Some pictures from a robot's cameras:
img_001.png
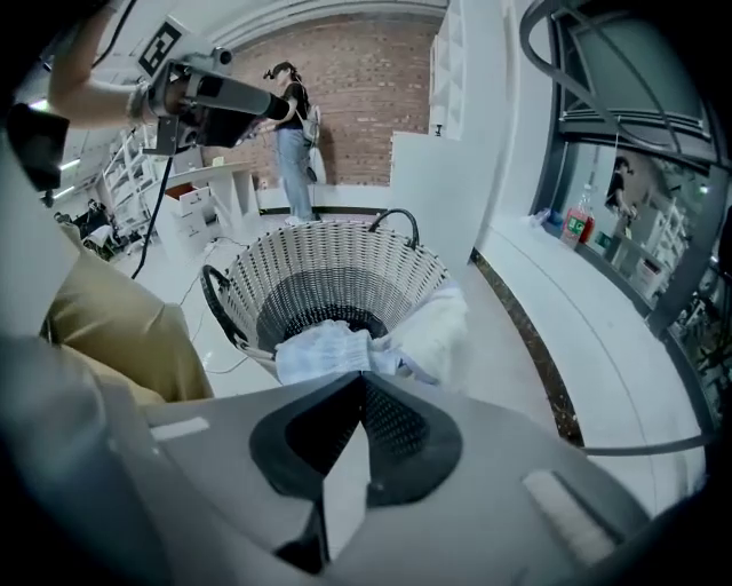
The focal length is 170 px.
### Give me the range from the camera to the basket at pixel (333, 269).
The basket at pixel (333, 269) sits about 51.8 centimeters away.

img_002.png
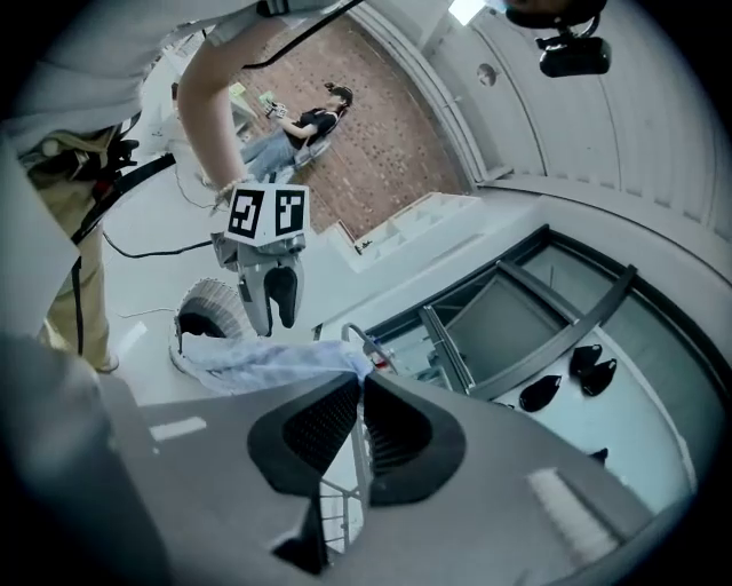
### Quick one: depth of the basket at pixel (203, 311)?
Close to 70.6 centimeters.

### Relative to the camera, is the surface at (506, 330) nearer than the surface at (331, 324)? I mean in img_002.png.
yes

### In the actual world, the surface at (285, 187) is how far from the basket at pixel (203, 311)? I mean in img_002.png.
Around 94.9 centimeters.

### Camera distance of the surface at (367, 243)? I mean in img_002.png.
190.7 centimeters from the camera.

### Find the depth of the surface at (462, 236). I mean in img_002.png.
Somewhere near 124.4 centimeters.

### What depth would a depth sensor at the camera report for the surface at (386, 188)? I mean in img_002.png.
Estimated at 203.5 centimeters.

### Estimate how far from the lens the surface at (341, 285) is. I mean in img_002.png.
Roughly 141.9 centimeters.

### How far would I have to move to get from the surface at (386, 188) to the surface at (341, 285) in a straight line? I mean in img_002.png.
About 146.2 centimeters, straight-line.

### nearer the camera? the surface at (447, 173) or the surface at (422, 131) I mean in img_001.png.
The surface at (447, 173) is nearer the lens.

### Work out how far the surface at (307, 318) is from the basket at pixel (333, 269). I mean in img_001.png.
roughly 20.2 centimeters

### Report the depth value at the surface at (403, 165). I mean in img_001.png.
81.1 centimeters, roughly.

